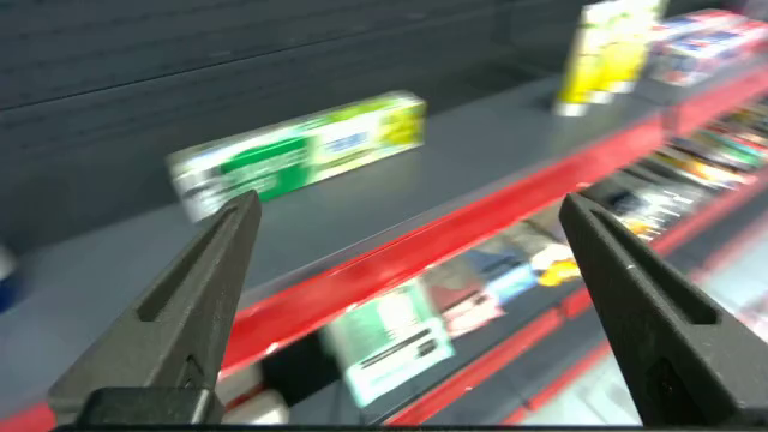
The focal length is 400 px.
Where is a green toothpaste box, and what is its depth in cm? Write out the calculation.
Position in the image: (300, 150)
Endpoints: (291, 119), (310, 183)
Apparent size = sqrt((310 - 291)^2 + (183 - 119)^2) = 67 px
Physical size: about 6.1 cm
Distance from the camera = focal length * physical size / apparent size = 400 * 6.1 / 67 = 36.4 cm
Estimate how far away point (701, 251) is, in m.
1.392
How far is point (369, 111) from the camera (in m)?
0.369
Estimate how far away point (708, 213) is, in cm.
99.9
